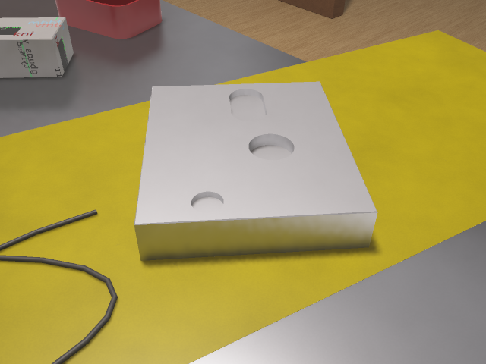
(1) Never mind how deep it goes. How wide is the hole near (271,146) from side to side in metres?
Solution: 0.028 meters.
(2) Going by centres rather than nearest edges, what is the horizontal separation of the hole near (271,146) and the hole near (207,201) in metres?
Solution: 0.064 meters.
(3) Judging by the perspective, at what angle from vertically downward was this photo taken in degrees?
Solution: 51 deg.
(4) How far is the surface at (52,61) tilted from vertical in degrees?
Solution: 0 deg.
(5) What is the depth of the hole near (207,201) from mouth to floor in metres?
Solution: 0.004 meters.
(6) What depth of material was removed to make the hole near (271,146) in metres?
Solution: 0.009 meters.
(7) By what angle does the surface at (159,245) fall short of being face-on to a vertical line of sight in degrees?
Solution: 90 deg.
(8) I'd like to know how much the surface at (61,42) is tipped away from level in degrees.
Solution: 90 deg.
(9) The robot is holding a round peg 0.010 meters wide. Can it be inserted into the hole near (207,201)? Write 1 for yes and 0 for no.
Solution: 1
